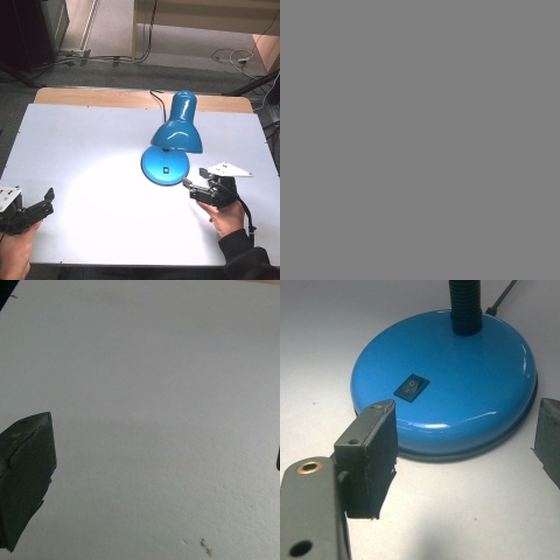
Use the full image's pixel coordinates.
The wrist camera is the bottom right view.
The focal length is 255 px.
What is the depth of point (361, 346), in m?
0.243
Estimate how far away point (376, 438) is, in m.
0.078
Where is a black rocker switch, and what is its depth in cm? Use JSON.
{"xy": [412, 386], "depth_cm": 17.0}
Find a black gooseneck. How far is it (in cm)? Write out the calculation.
Pixel: (463, 304)
Opposite edges: (451, 308), (479, 307)
Size in the image = sqrt((479 - 451)^2 + (308 - 307)^2) = 28 px
True size: about 2.0 cm
Distance from the camera = focal length * true size / size in the image = 255 * 2.0 / 28 = 18.2 cm
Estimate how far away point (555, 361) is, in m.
0.206
